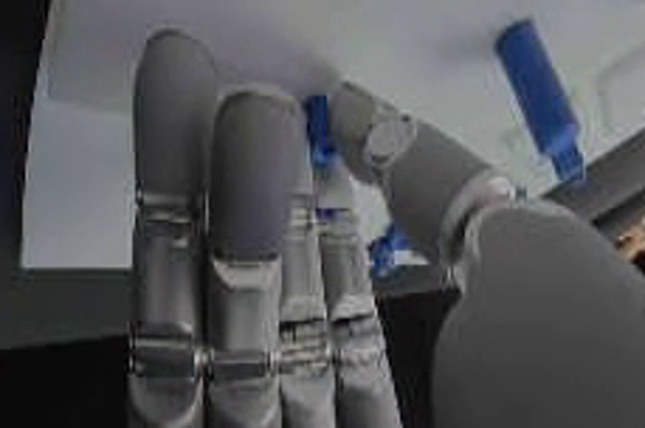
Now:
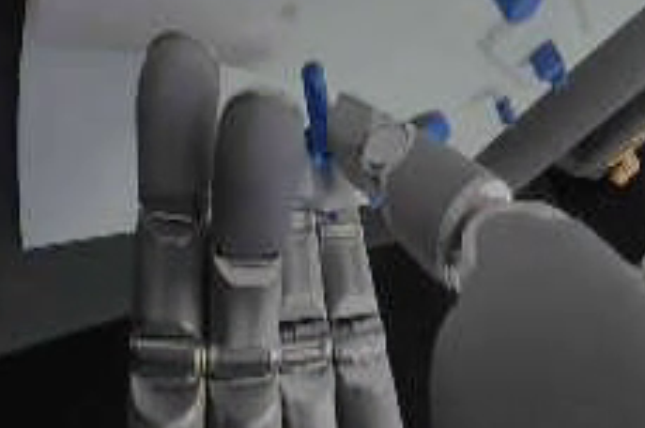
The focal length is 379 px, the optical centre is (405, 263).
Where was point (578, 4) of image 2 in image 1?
[604, 109]
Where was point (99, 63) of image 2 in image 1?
[120, 123]
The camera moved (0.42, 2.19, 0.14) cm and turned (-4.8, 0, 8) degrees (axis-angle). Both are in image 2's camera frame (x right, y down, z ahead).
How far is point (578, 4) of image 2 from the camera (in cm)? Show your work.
Same point in image 1: (604, 109)
Lens distortion: too large to triangulate
Estimated depth ≈ 23.4 cm
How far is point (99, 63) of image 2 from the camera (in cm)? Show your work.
Same point in image 1: (120, 123)
Lens distortion: too large to triangulate
Estimated depth ≈ 9.3 cm
